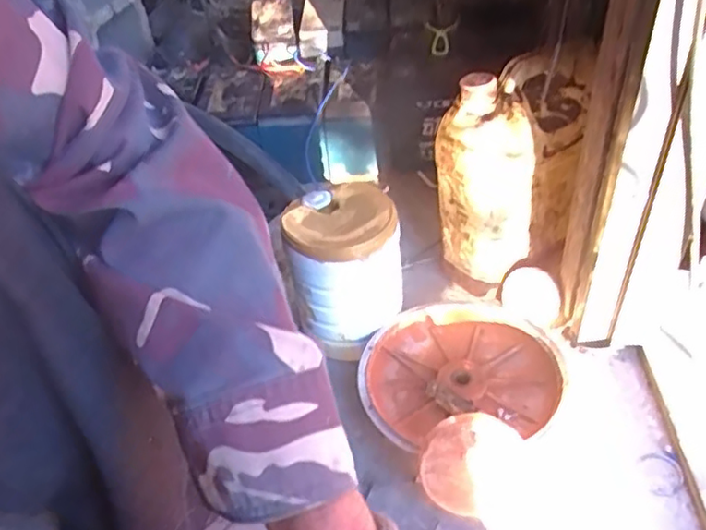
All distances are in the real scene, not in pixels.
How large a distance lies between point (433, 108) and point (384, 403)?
0.485 metres

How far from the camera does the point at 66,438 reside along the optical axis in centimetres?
39.8

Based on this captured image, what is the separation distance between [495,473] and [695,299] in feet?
1.306

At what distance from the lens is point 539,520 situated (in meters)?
0.608

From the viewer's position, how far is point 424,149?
3.303ft

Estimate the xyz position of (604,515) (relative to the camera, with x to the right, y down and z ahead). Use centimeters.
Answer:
(23.8, 23.7, 61.7)

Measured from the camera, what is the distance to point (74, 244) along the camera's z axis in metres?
0.320

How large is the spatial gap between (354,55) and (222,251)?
2.646 feet

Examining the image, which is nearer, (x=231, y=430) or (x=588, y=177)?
(x=231, y=430)

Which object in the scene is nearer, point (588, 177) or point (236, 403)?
point (236, 403)

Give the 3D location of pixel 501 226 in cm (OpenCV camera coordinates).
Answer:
(17.1, -4.4, 75.2)

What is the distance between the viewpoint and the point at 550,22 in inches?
39.06

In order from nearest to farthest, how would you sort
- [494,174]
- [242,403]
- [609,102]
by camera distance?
1. [242,403]
2. [609,102]
3. [494,174]

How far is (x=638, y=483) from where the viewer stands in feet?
2.086

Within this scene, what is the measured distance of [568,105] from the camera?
29.07 inches

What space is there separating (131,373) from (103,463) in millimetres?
62

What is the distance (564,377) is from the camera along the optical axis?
26.58 inches

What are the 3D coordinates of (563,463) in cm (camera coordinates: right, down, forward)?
(20.8, 19.6, 64.4)

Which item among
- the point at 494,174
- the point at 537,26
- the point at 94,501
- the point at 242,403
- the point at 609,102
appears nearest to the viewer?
the point at 242,403

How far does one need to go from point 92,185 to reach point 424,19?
0.879 metres

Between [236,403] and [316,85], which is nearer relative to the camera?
[236,403]

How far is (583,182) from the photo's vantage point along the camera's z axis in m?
0.667

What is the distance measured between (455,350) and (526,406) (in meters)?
0.110
